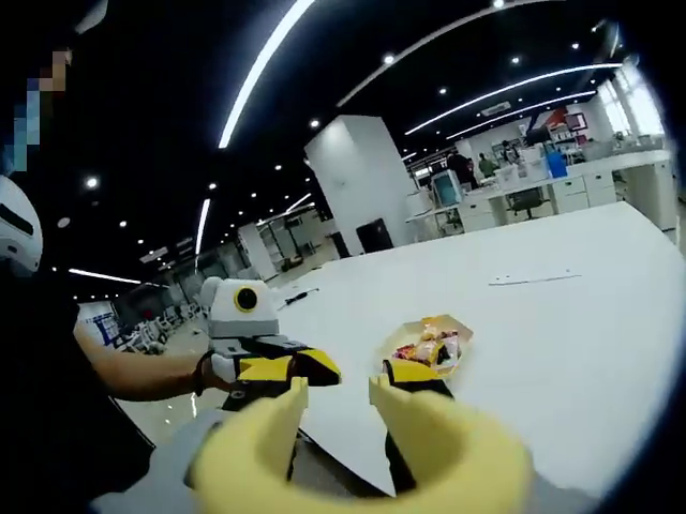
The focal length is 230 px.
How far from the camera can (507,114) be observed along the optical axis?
3.556 m

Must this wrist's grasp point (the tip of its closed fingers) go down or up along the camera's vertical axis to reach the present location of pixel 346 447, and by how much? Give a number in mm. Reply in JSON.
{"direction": "down", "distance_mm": 246}

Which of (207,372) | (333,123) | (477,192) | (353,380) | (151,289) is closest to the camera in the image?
(207,372)

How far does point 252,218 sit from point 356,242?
3.096 metres

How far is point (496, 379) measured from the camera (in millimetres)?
264

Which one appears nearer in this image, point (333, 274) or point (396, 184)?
point (333, 274)

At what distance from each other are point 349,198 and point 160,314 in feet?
19.659

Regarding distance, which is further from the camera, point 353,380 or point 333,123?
point 333,123

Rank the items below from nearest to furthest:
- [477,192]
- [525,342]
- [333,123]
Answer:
[525,342]
[477,192]
[333,123]

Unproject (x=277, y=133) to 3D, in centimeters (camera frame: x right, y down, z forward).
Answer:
(-95.7, -189.4, 290.6)

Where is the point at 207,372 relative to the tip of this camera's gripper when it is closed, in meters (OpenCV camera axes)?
(-0.163, 0.073, 0.073)

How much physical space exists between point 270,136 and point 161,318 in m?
5.588

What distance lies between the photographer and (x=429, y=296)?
2.171 ft

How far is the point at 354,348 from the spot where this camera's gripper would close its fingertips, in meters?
0.476

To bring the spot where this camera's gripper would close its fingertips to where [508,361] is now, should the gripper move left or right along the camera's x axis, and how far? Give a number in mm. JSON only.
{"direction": "right", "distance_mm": 279}

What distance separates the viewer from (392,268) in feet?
3.583

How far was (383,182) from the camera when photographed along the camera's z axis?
3058 millimetres

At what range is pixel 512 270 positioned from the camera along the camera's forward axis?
1.752 ft

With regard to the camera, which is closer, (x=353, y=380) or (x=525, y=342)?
(x=525, y=342)

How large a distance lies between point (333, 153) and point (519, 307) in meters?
3.274

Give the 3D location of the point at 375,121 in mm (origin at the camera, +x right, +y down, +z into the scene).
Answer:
(566, -2266, 3174)

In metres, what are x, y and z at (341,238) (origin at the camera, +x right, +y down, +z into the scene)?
(0.005, -0.366, 3.846)

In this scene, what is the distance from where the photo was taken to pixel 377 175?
118.73 inches

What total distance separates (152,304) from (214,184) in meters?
4.235

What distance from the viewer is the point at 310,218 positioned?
218.89 inches

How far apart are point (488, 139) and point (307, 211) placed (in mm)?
5194

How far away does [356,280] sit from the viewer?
1.166 meters
